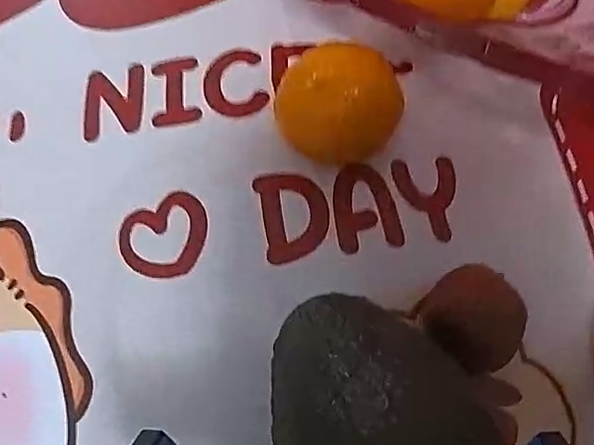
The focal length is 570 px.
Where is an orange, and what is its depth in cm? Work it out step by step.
Position in the image: (338, 106)
Endpoints: (284, 75), (393, 129)
Apparent size = sqrt((393 - 284)**2 + (129 - 75)**2) = 122 px
Actual size ~ 3.8 cm
Depth = focal length * actual size / apparent size = 570 * 3.8 / 122 = 17.8 cm
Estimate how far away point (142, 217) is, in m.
0.180
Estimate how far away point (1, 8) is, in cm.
19.7
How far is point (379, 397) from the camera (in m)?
0.126
